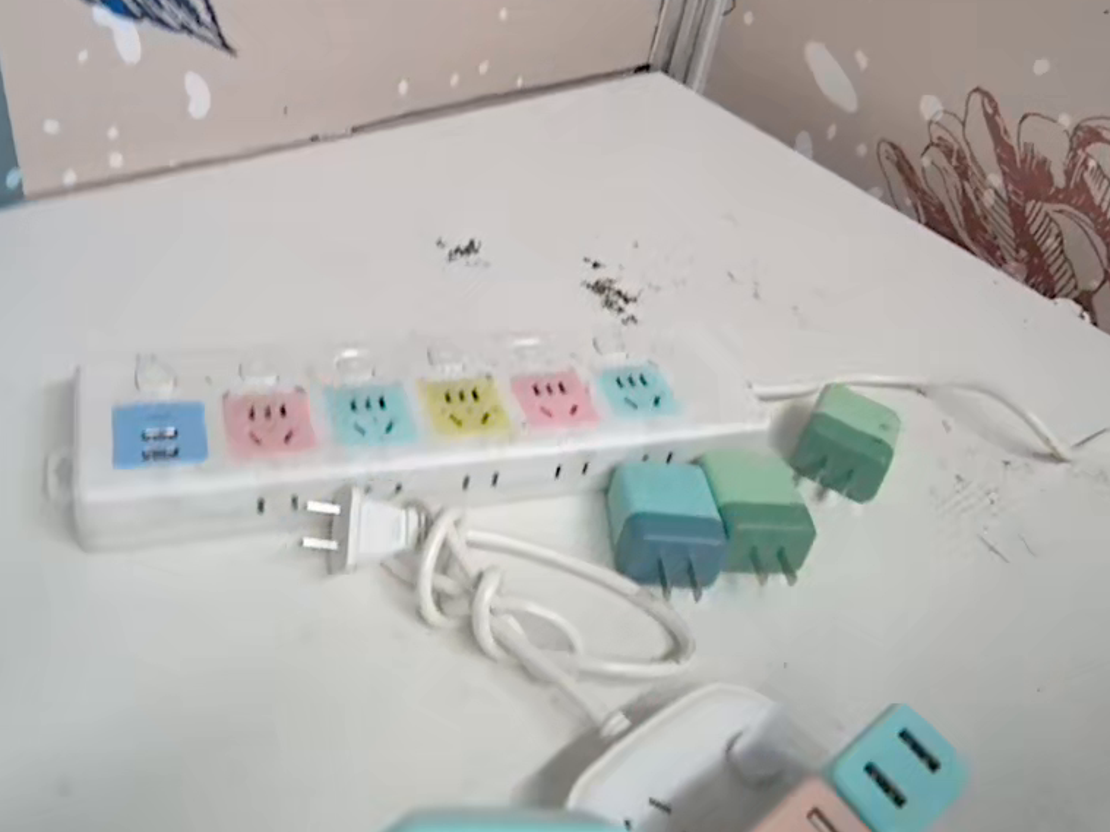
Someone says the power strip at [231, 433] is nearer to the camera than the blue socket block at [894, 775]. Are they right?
no

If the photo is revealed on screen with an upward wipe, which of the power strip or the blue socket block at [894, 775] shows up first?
the blue socket block

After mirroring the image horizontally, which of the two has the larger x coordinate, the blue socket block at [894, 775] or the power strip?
the power strip

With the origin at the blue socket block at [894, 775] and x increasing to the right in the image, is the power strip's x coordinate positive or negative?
negative

